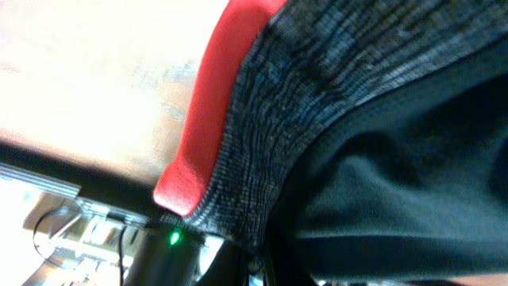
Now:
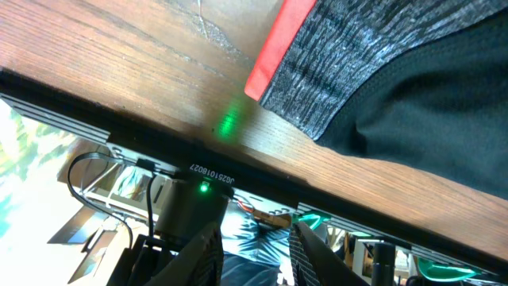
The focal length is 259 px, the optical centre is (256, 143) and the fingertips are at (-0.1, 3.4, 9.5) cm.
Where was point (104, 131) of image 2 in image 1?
[74, 186]
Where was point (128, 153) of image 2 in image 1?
[98, 208]
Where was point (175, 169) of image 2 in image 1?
[146, 221]
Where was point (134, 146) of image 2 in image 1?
[104, 200]
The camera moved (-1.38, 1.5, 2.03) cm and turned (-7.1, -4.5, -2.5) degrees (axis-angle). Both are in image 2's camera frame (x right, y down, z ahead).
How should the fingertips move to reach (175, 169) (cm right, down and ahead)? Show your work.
Match in image 1: (146, 221)
Lens distortion: small
Corrected for the turn = (146, 221) rotated by (7.1, 4.5, 2.5) degrees = (169, 181)
Disparity in y = 181 - 169 = 12 px
Pixels from centre = 181 - 143 = 38 px
Depth = (focal length * move down - pixels from centre * move ahead) / disparity = (259 * 1.5 - 38 * 2.03) / 12 = (388.5 - 77.14) / 12 = 311.36 / 12 = 25.9 cm
Right of the camera = (x - centre x) * depth / focal length = (175 - 256) * 25.9 / 259 = -8.1 cm
Down from the camera = (y - centre y) * depth / focal length = (169 - 143) * 25.9 / 259 = 2.6 cm
From the fingertips = (right, down, depth) - fingertips = (-8.1, 2.6, 25.9) - (-0.1, 3.4, 9.5) = (-8.0, -0.8, 16.4) cm
Between the fingers? no
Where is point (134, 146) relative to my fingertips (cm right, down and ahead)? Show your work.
Match in image 1: (104, 200)
Lens distortion: small
Corrected for the turn = (104, 200) rotated by (7.1, 4.5, 2.5) degrees = (131, 160)
Disparity in y = 160 - 146 = 14 px
Pixels from centre = 160 - 143 = 17 px
Depth = (focal length * move down - pixels from centre * move ahead) / disparity = (259 * 1.5 - 17 * 2.03) / 14 = (388.5 - 34.51) / 14 = 353.99 / 14 = 25.3 cm
Right of the camera = (x - centre x) * depth / focal length = (134 - 256) * 25.3 / 259 = -11.9 cm
Down from the camera = (y - centre y) * depth / focal length = (146 - 143) * 25.3 / 259 = 0.3 cm
From the fingertips = (right, down, depth) - fingertips = (-11.9, 0.3, 25.3) - (-0.1, 3.4, 9.5) = (-11.8, -3.1, 15.8) cm
Between the fingers? no
